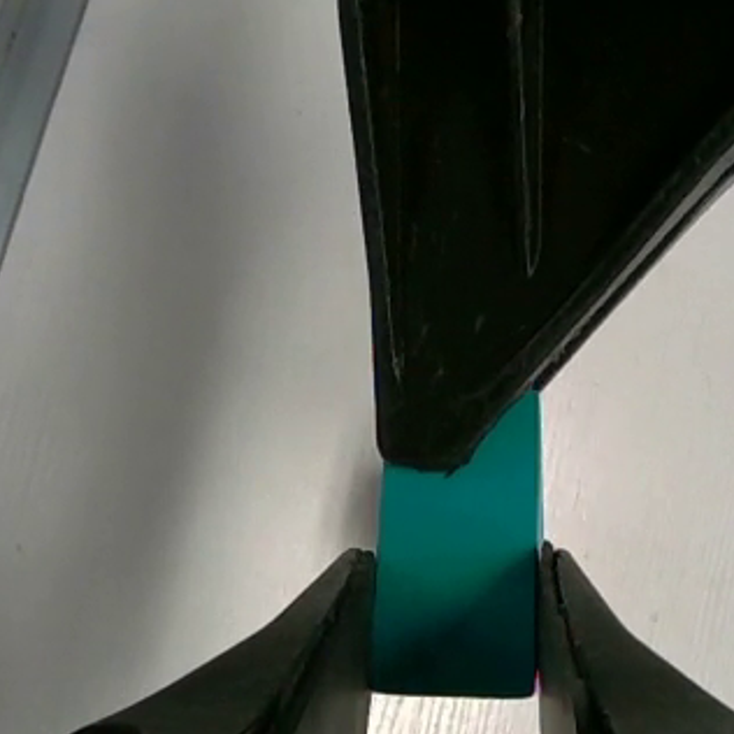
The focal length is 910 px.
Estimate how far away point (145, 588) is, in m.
0.36
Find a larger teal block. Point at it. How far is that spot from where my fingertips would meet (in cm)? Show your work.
Where the fingertips would meet: pixel (459, 570), depth ≈ 14.9 cm
Larger teal block: pixel (458, 535), depth ≈ 14.0 cm
Ahead = object depth - fingertip depth = 14.0 - 14.9 = -0.9 cm
Right of the fingertips ≈ 0.0 cm
Down from the fingertips ≈ -0.6 cm
Straight-line distance = sqrt(ahead^2 + right^2 + down^2) = sqrt((-0.9)^2 + 0.0^2 + (-0.6)^2) = 1.1 cm
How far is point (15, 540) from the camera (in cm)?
34.9
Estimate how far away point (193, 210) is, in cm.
38.0
